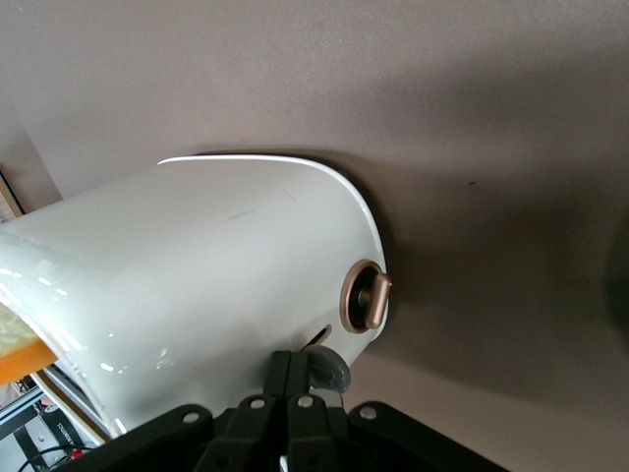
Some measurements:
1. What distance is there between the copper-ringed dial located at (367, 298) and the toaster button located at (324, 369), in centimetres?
5.4 cm
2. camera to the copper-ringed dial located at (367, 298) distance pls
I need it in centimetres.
19.4 cm
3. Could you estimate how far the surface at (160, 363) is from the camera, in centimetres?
12.6 cm
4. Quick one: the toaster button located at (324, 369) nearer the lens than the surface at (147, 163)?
yes
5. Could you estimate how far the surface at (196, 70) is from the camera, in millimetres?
263 mm
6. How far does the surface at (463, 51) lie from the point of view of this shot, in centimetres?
15.8 cm
